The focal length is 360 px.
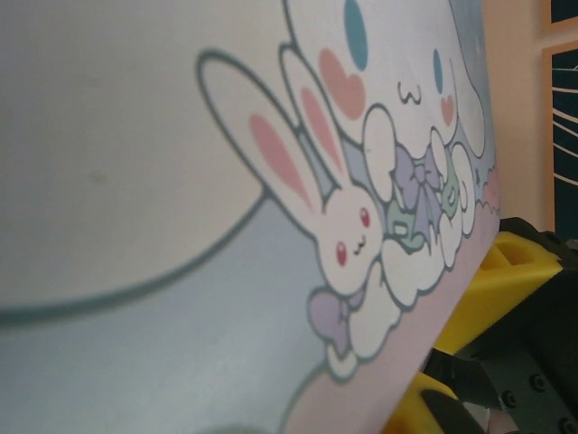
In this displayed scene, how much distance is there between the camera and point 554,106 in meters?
0.521

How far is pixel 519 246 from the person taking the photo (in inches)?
4.92

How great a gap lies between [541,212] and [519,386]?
0.536 meters

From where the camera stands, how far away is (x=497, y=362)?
15.4 centimetres

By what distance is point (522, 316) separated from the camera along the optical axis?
0.140m

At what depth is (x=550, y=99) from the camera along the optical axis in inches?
20.51

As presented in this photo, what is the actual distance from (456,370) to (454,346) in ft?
0.870

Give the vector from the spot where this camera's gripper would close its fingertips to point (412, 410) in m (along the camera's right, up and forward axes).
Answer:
(0.019, 0.003, -0.035)

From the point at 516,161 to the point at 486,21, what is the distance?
8.55 inches

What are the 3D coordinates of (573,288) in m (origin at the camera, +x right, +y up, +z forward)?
(0.106, -0.026, 0.131)

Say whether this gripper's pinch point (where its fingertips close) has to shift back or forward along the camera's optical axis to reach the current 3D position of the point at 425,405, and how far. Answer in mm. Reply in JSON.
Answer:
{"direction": "back", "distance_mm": 35}

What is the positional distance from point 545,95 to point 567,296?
52.2cm

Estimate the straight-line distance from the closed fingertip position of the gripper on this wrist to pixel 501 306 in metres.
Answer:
0.086

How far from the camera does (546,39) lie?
0.504m

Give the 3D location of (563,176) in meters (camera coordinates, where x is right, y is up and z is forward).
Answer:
(0.423, 0.065, 0.542)

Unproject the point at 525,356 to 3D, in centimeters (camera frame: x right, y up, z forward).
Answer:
(9.7, -5.6, 14.4)

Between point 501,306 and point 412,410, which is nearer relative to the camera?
point 412,410

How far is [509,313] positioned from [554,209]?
21.50 inches

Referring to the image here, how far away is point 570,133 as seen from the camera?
20.55 inches

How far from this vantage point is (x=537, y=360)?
140 millimetres

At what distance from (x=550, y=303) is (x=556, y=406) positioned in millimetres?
38

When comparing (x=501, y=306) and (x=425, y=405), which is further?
(x=501, y=306)

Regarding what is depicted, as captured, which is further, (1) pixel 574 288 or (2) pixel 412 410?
(1) pixel 574 288

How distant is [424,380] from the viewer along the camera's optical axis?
0.067m
